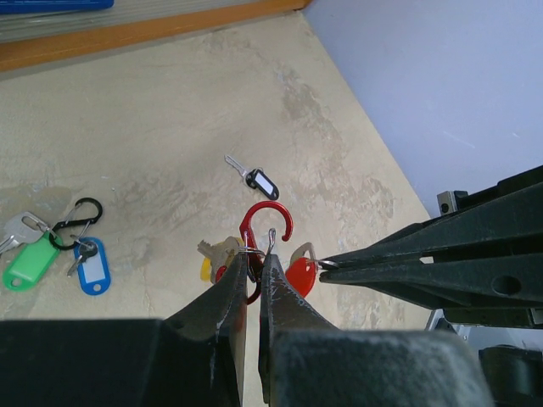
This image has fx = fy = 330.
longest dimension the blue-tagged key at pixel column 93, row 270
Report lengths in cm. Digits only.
5
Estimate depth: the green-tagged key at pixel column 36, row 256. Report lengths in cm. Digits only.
25
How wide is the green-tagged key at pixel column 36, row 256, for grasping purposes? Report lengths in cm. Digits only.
2
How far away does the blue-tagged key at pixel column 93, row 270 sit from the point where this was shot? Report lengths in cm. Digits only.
27
